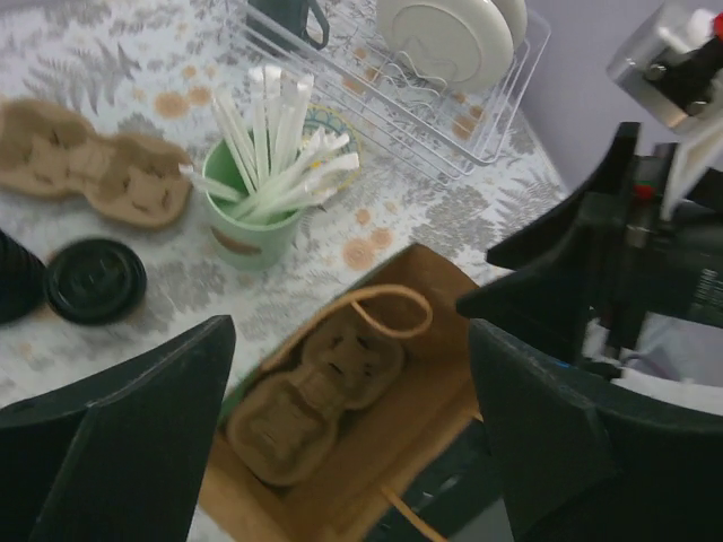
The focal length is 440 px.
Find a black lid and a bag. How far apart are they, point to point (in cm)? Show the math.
Black lid: pixel (96, 276), depth ≈ 40.9 cm
Bag: pixel (388, 440), depth ≈ 38.7 cm
Gap in the image plane ≈ 30.5 cm
Depth gap = 40.9 - 38.7 = 2.2 cm
Total distance = sqrt(gap in the image plane^2 + depth gap^2) = sqrt(30.5^2 + 2.2^2) = 30.6 cm
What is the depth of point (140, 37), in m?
0.588
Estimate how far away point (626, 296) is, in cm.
20.1
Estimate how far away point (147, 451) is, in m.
0.090
